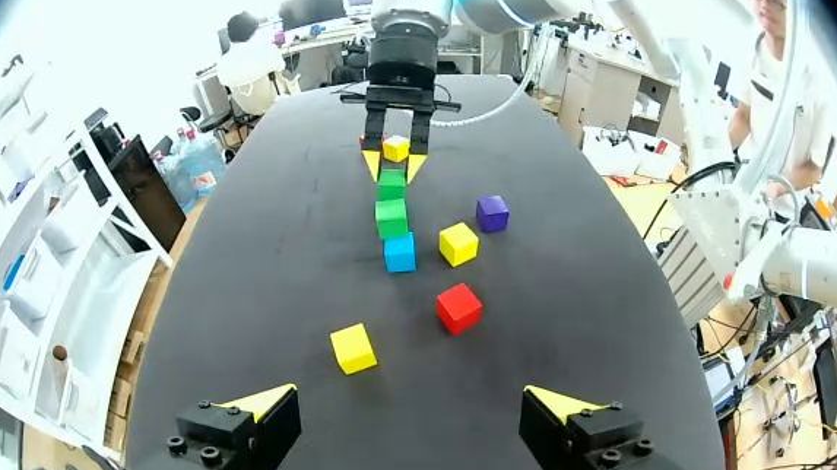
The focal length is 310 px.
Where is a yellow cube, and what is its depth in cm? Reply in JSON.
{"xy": [352, 349], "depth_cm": 25.0}
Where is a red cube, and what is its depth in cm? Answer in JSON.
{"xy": [459, 308], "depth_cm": 26.8}
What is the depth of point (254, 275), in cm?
34.3
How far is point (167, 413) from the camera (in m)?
0.235
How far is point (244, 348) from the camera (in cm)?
28.5
